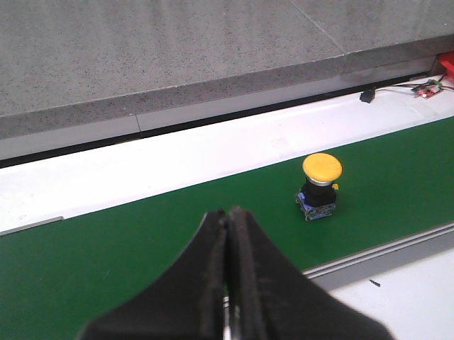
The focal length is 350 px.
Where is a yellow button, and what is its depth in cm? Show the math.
Location: (322, 166)
Opposite edges: (303, 167), (341, 167)
Size in the image = 341 - 303 = 38 px
True size ≈ 3.6 cm
Distance from the camera = focal length · true size / size in the image = 350 · 3.6 / 38 = 33.2 cm
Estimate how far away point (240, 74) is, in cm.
56.7
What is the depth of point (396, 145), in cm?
46.5
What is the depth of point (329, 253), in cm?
35.8
